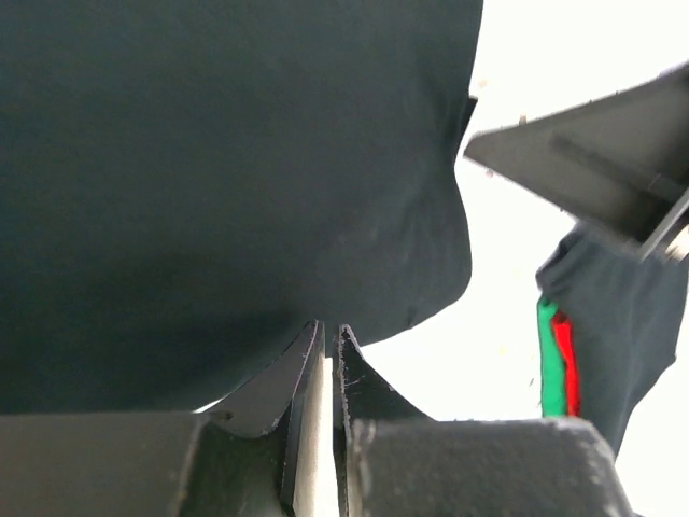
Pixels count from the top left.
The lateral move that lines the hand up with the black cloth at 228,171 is 3.7cm left.
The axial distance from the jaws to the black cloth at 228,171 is 4.7cm.
